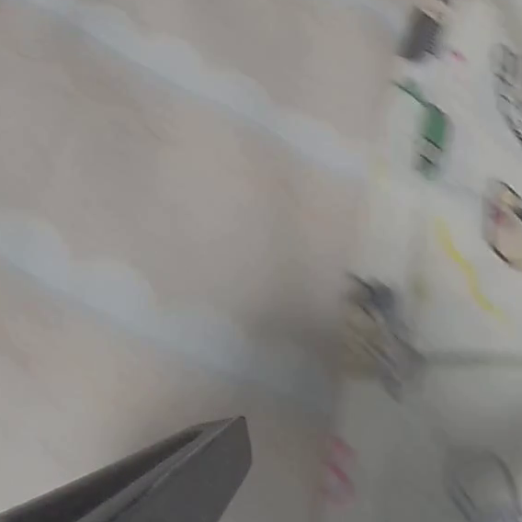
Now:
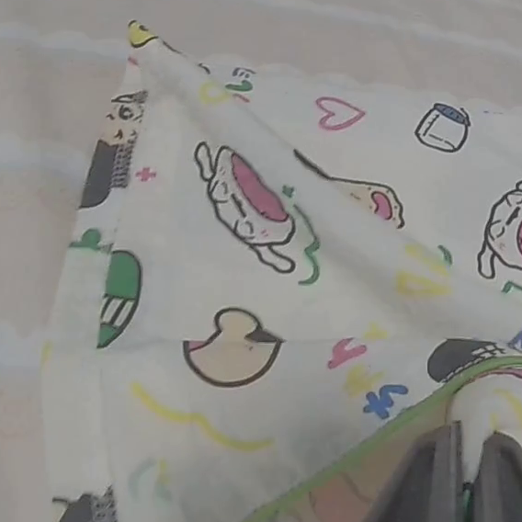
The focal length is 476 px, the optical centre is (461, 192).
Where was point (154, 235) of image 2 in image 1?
[457, 105]
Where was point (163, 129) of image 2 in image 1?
[475, 23]
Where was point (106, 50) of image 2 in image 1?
out of view
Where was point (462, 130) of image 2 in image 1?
out of view
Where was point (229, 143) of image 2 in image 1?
out of view
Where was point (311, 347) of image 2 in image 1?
out of view
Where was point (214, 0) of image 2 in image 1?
out of view
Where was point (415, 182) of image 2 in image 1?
out of view
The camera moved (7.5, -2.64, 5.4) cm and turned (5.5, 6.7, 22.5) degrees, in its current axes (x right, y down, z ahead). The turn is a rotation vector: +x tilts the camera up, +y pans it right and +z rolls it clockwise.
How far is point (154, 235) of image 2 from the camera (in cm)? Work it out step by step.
Same point in image 1: (457, 105)
Lens distortion: too large to triangulate
Depth by eye ≈ 15.2 cm
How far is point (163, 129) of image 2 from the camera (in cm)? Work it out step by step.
Same point in image 1: (475, 23)
Lens distortion: too large to triangulate
Depth by eye ≈ 18.2 cm
